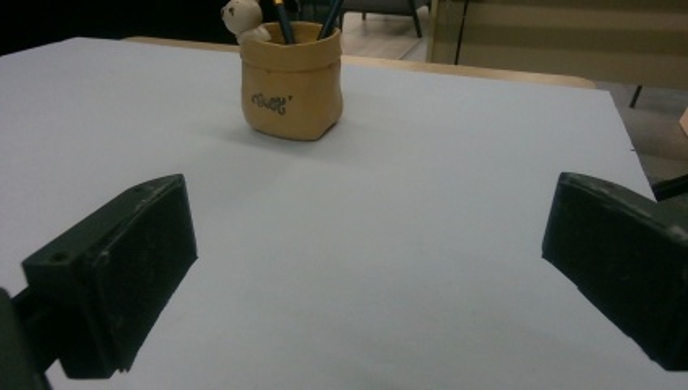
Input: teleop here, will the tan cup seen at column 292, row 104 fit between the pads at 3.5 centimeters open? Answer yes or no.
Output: No
